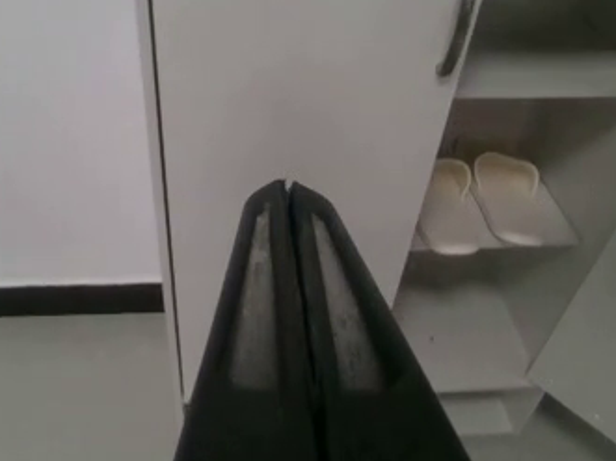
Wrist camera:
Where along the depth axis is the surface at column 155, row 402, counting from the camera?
Around 39.1 inches
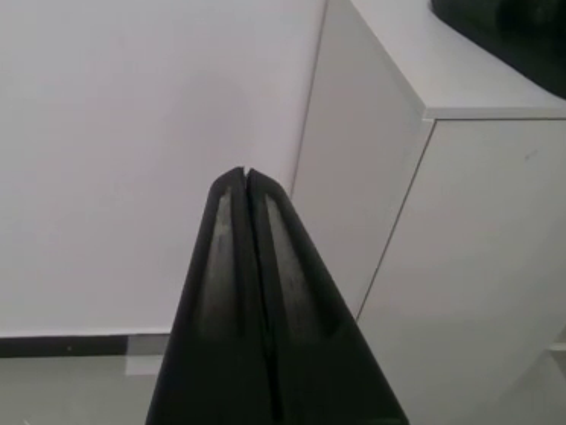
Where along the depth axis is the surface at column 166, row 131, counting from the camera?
Around 27.2 inches
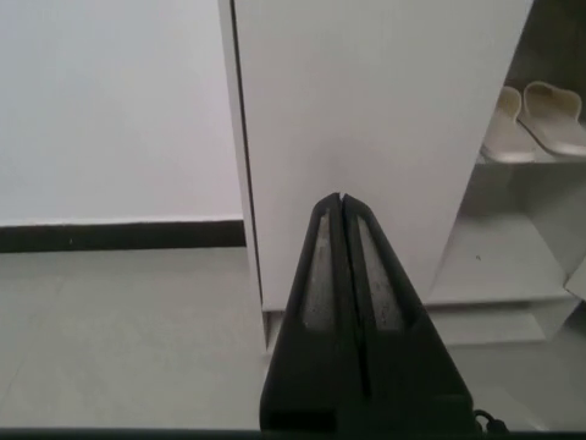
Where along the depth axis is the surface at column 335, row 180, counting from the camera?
Around 17.6 inches
